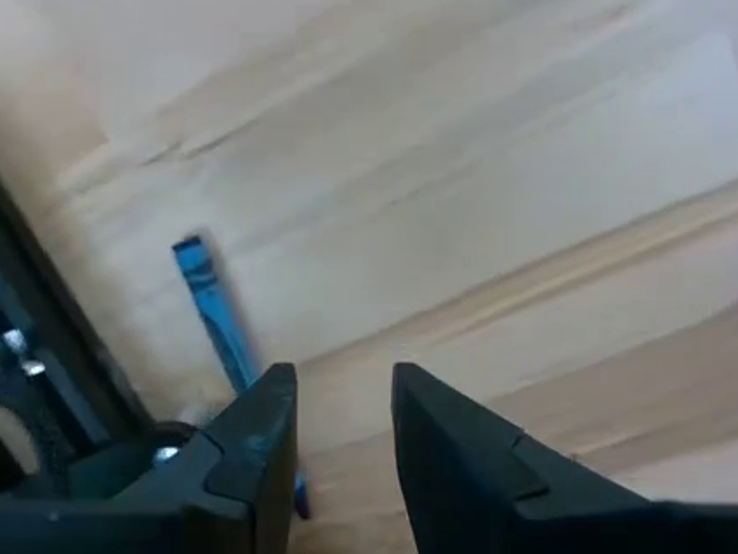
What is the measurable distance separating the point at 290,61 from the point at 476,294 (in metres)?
0.08

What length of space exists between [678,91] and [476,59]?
0.149ft

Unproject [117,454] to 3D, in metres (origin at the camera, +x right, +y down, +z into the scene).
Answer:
(-0.070, 0.050, 0.148)

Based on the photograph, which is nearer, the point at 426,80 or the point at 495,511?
the point at 495,511

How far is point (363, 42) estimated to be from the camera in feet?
0.45

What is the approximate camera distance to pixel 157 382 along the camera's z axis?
165 mm

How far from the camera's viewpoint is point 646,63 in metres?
0.14

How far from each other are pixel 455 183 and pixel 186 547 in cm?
12.4

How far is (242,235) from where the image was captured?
151mm

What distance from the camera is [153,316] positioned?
15.8cm

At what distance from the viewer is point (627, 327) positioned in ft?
0.51

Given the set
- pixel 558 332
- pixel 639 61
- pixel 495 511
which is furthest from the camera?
pixel 558 332

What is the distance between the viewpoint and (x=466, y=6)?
13.3 cm

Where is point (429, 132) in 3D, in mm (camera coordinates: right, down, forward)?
(14, -35, 141)

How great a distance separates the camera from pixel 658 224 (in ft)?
0.48

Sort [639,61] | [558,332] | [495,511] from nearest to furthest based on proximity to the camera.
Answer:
[495,511] → [639,61] → [558,332]

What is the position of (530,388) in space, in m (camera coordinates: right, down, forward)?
(0.044, 0.031, 0.161)

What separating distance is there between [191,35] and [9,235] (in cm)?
7.5

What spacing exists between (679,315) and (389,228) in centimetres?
7.7

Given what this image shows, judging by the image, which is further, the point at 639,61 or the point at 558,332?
the point at 558,332

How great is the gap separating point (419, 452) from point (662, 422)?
10.5 centimetres

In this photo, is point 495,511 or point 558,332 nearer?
point 495,511

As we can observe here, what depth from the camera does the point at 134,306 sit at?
15.8 centimetres
